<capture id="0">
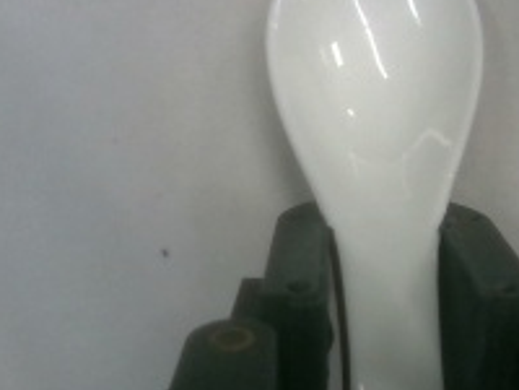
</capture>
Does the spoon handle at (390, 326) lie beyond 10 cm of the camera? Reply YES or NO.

NO.

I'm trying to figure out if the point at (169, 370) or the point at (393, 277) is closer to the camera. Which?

The point at (393, 277).

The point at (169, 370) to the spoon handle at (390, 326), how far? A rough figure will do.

6 cm.

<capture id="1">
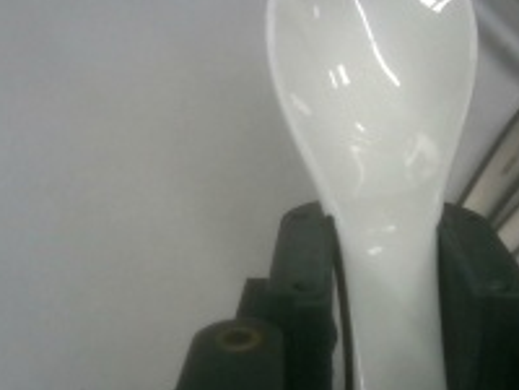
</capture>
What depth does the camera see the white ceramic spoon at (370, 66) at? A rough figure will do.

9 cm.

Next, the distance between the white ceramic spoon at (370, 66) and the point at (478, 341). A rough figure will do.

4 cm.

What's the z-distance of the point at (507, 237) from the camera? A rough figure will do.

17 cm.

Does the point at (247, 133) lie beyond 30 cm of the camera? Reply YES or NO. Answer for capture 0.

NO.

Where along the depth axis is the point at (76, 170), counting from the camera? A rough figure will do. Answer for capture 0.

13 cm.

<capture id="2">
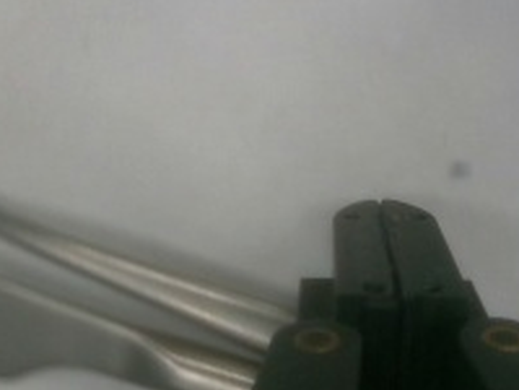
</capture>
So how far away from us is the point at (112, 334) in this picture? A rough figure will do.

12 cm.

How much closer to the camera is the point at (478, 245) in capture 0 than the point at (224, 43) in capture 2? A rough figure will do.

4 cm.

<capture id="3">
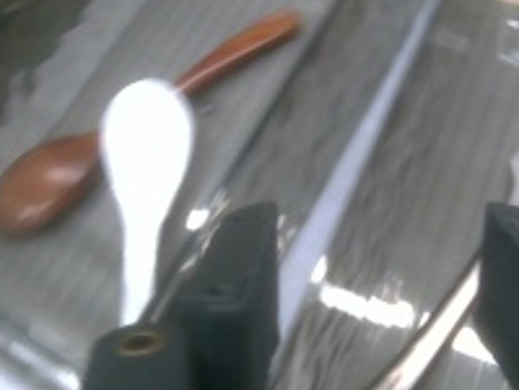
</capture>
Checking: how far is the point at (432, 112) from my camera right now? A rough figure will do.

23 cm.

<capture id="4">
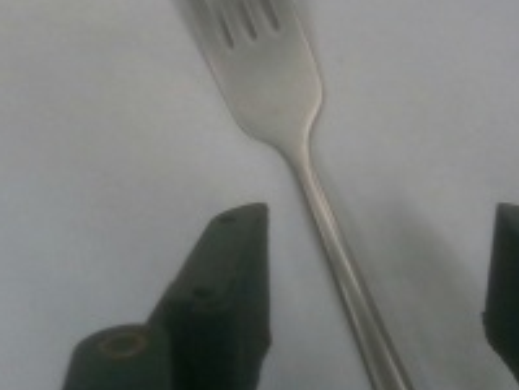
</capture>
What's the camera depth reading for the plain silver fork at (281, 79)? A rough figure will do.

14 cm.

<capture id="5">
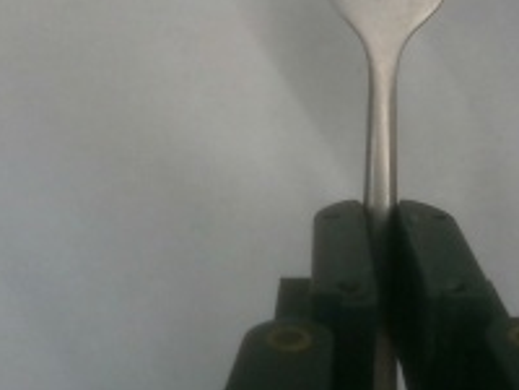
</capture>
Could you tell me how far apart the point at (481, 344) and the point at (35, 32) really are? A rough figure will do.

14 cm.

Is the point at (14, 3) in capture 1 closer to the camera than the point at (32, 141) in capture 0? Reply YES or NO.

NO.

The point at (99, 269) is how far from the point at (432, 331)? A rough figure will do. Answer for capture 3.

15 cm.

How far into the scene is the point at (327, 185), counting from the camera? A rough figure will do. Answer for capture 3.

25 cm.

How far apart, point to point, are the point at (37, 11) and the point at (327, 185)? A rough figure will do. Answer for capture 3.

18 cm.

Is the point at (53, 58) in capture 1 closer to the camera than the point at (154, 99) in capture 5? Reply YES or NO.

NO.

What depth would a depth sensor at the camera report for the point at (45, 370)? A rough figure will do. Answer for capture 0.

13 cm.

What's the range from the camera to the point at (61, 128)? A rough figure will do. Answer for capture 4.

15 cm.

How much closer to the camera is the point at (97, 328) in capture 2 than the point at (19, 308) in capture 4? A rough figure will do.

3 cm.

